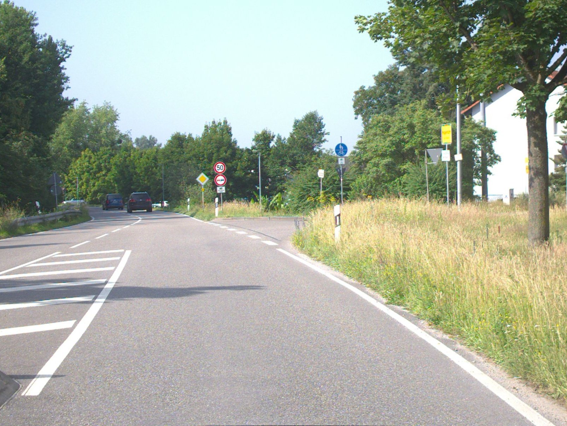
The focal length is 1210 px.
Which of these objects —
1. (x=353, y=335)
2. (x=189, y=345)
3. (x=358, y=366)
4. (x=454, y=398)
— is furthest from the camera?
(x=353, y=335)

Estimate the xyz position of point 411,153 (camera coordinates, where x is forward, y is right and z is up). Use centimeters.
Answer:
(6380, 676, 310)

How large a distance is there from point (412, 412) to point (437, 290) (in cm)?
613

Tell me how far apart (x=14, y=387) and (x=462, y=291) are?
239 inches

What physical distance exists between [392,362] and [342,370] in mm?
681

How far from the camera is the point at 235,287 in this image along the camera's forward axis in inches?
646

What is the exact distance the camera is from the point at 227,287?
1637cm

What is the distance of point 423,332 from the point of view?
465 inches

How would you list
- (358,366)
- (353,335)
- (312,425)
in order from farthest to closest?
(353,335) > (358,366) > (312,425)

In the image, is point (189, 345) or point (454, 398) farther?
point (189, 345)

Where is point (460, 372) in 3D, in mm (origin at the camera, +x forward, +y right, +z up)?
(9327, 1356, -1217)

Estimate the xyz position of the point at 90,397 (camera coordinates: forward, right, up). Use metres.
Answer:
(8.23, -1.30, -1.24)

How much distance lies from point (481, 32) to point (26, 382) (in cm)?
1423

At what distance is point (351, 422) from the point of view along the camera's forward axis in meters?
7.47

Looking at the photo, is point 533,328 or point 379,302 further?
point 379,302

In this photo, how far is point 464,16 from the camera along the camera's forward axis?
834 inches

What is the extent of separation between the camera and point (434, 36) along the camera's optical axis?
68.3 feet

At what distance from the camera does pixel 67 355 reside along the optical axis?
10.1m

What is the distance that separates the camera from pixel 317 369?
9480 mm

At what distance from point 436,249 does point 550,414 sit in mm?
7470

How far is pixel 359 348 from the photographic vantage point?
1080cm

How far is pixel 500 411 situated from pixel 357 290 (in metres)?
8.27

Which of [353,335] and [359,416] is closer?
[359,416]
